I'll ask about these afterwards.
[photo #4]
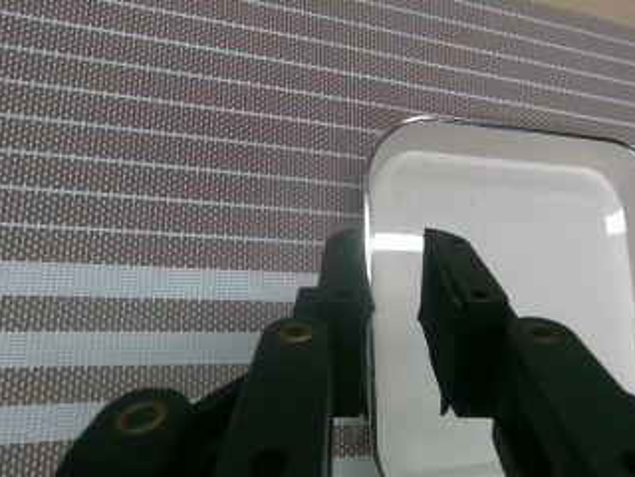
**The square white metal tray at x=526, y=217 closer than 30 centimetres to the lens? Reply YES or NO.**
YES

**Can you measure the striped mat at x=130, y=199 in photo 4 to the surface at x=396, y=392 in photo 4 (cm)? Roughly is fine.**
~12 centimetres

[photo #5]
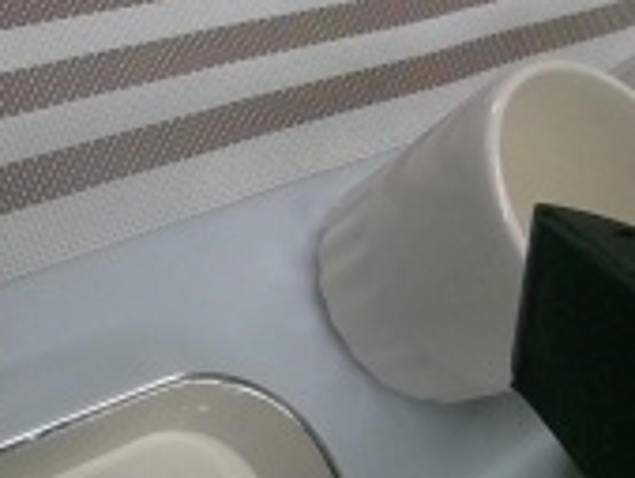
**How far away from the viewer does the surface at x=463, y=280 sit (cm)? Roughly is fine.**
~17 centimetres

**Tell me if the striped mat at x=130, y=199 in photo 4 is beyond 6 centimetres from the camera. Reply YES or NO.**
YES

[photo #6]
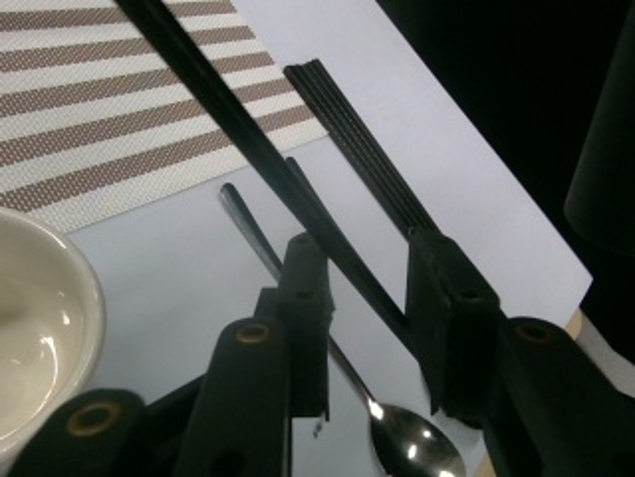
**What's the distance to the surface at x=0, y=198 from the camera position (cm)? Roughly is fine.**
~17 centimetres

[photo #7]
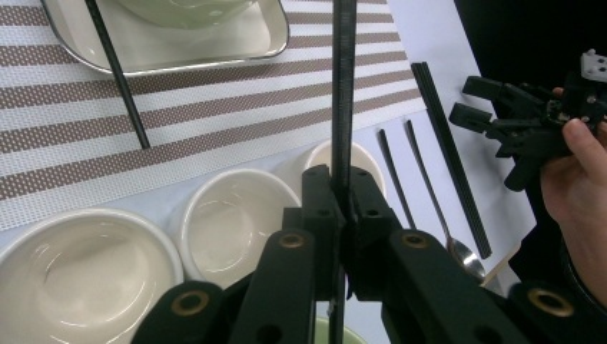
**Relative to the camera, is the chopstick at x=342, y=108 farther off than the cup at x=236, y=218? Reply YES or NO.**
NO

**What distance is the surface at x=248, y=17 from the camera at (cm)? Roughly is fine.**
~24 centimetres

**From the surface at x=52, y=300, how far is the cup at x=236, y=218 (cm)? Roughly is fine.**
~10 centimetres

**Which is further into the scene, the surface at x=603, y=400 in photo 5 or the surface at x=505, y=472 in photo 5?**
the surface at x=505, y=472 in photo 5

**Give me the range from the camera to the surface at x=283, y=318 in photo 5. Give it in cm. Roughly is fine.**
~20 centimetres

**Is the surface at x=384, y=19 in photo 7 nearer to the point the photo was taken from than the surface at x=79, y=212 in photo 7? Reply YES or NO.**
NO

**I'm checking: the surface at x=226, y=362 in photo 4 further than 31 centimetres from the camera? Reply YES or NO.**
NO

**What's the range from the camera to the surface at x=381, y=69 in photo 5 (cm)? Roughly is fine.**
~25 centimetres

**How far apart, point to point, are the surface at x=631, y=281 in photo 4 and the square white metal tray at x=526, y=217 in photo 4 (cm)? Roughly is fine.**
~7 centimetres

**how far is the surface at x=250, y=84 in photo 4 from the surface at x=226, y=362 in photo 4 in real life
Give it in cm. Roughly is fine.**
~11 centimetres

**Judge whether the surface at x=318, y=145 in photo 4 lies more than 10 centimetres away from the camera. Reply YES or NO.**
YES

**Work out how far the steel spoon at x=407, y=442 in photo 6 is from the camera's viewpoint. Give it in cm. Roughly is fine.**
~20 centimetres

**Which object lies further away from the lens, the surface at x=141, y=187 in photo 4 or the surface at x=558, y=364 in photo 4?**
the surface at x=141, y=187 in photo 4

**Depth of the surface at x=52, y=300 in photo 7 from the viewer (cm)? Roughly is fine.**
~15 centimetres

